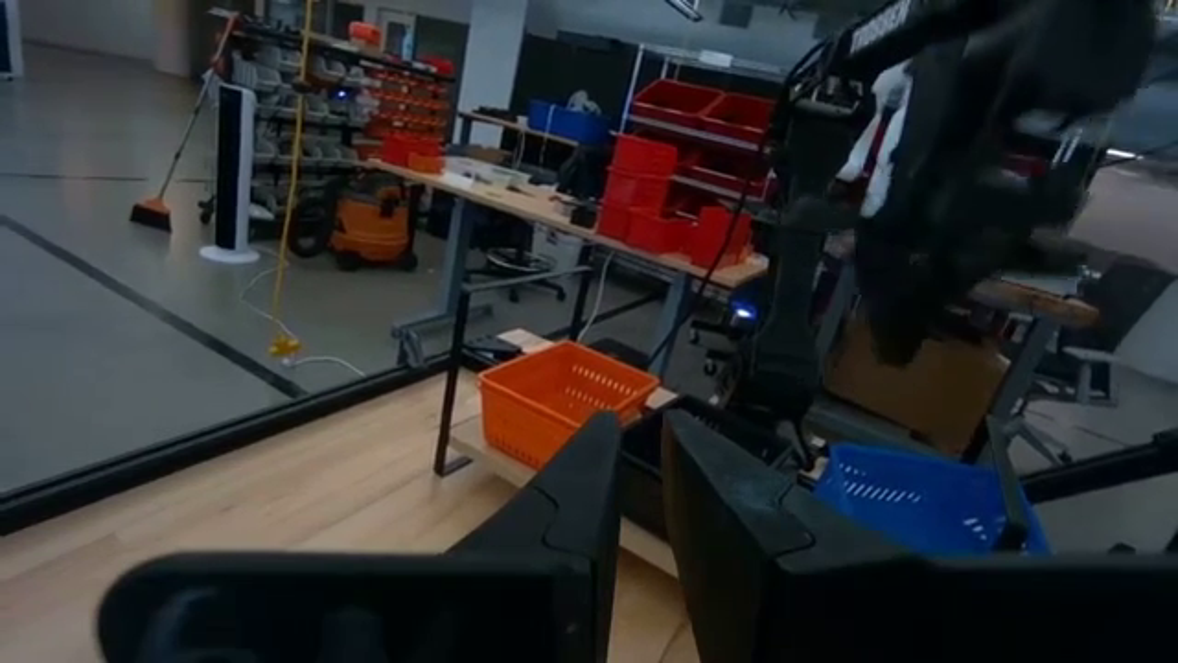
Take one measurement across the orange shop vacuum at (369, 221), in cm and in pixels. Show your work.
Physical span ~ 68.8 cm
Opposite edges: (295, 221), (413, 221)
Span in the image = 413 - 295 = 118 px
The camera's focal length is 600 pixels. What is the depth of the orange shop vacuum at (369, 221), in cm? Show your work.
Distance from the camera = focal length * physical span / span in the image = 600 * 68.8 / 118 = 349.8 cm
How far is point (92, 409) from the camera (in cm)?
183.7
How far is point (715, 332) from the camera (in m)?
3.593
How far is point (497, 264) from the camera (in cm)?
398.8
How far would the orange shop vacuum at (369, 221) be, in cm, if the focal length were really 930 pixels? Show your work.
Distance from the camera = focal length * physical span / span in the image = 930 * 68.8 / 118 = 542.2 cm
